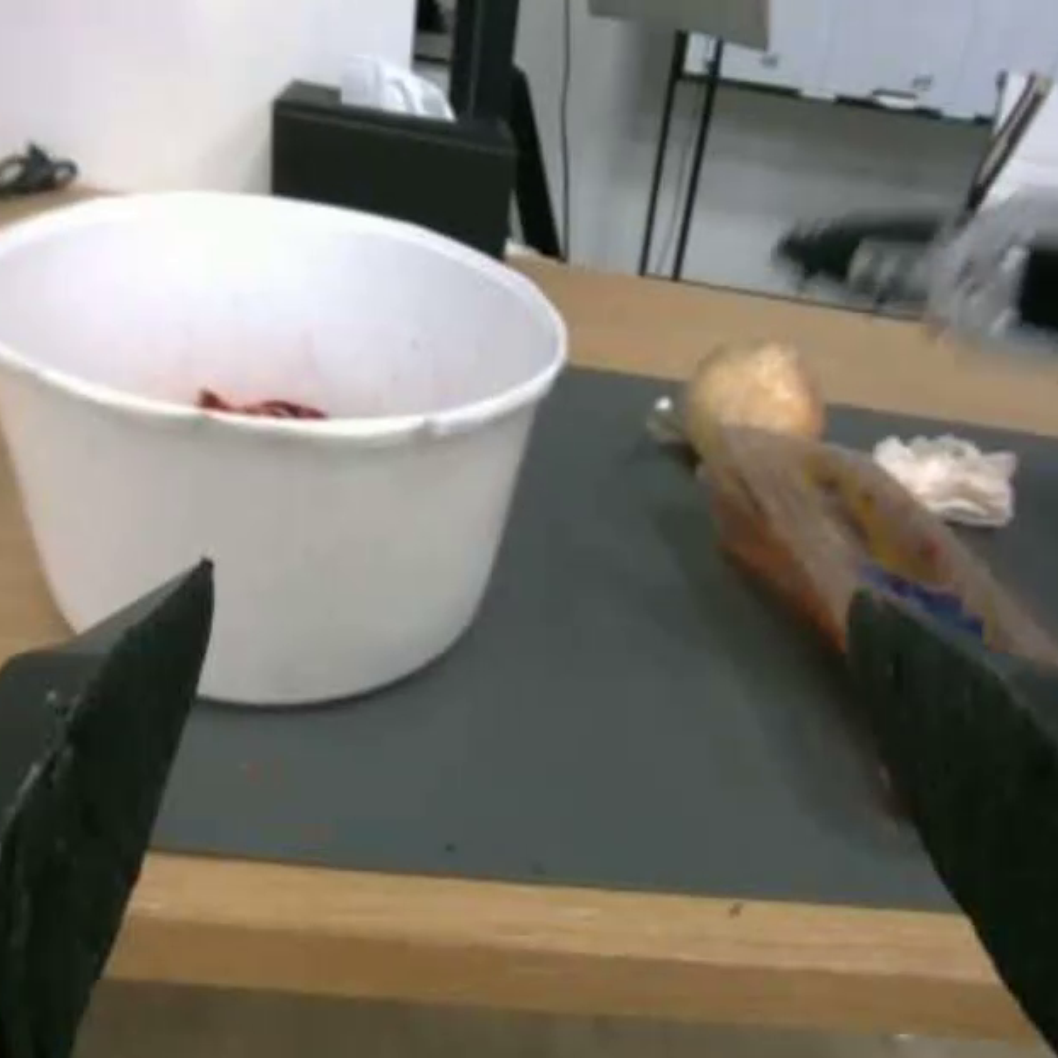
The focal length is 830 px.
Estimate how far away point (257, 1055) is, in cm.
108.3
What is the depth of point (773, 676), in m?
0.37
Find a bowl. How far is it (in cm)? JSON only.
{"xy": [347, 529], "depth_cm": 27.1}
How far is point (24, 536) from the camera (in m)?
0.37
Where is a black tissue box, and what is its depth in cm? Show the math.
Position in the image: (427, 172)
Opposite edges: (273, 143), (511, 192)
Size in pixels = sqrt((511 - 273)**2 + (192 - 143)**2) = 243 px
Physical size ~ 19.9 cm
Depth = focal length * physical size / size in pixels = 830 * 19.9 / 243 = 68.0 cm
